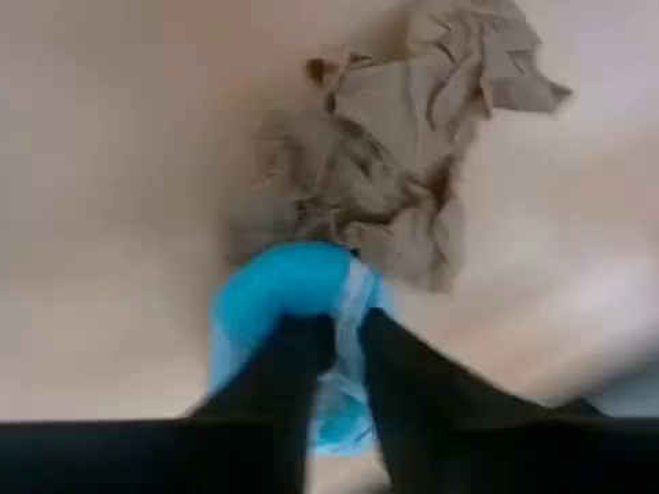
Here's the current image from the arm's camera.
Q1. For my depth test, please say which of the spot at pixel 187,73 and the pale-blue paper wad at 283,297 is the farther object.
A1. the pale-blue paper wad at 283,297

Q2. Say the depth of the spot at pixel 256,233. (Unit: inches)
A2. 3.1 in

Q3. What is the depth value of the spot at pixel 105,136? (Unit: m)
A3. 0.066 m

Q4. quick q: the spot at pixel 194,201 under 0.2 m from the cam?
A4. yes

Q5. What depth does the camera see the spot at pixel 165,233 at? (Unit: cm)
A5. 7.5 cm

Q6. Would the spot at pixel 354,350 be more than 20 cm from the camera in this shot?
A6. no

